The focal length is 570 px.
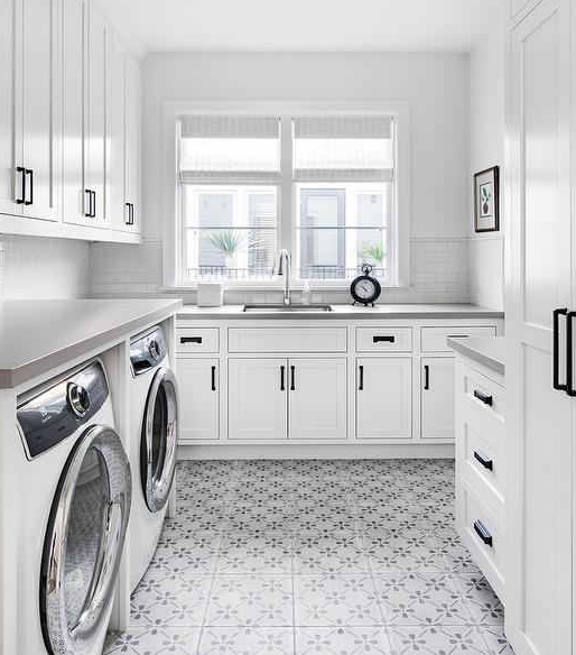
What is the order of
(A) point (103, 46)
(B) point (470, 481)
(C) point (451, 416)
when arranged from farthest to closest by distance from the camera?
(C) point (451, 416)
(A) point (103, 46)
(B) point (470, 481)

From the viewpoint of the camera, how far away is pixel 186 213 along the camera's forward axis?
4.13 meters

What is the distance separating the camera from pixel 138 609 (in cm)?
203

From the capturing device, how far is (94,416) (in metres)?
1.50

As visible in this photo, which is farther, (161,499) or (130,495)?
(161,499)

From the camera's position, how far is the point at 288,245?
13.5 feet

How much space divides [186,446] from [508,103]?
2.75 m

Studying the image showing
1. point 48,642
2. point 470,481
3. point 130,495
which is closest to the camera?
point 48,642

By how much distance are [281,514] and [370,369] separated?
1117 millimetres

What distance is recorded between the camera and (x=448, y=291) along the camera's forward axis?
413cm

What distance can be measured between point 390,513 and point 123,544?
4.76ft

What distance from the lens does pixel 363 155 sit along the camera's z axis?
4.06 meters

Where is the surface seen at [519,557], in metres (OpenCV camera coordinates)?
(0.66, 0.66, 1.66)

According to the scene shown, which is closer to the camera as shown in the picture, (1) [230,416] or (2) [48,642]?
(2) [48,642]

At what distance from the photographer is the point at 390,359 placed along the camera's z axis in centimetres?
355

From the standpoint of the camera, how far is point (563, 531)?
4.55 feet

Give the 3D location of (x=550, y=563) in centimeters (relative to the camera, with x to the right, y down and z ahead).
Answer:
(67, 60, 147)

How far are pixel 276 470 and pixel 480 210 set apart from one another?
2.17 meters

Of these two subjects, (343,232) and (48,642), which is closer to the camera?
(48,642)

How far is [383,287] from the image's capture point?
13.5ft

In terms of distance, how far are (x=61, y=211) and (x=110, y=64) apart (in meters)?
1.19

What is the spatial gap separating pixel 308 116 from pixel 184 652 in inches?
133

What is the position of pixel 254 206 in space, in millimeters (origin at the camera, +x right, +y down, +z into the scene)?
(-241, -881, 4125)
